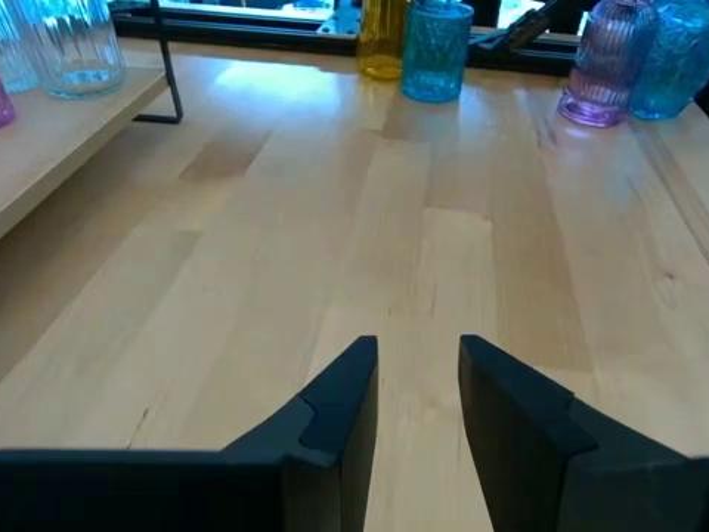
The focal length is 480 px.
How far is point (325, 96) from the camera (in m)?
0.480
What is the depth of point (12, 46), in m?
0.336
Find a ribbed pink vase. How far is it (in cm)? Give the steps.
Position in the image: (619, 37)
Edges: (578, 48), (639, 70)
Size in the image = sqrt((639 - 578)^2 + (70 - 48)^2) = 65 px
Real size: about 5.7 cm
Distance from the camera = focal length * real size / size in the image = 480 * 5.7 / 65 = 42.1 cm
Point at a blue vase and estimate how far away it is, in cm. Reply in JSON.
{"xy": [700, 27], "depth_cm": 41.1}
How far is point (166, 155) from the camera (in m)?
0.383
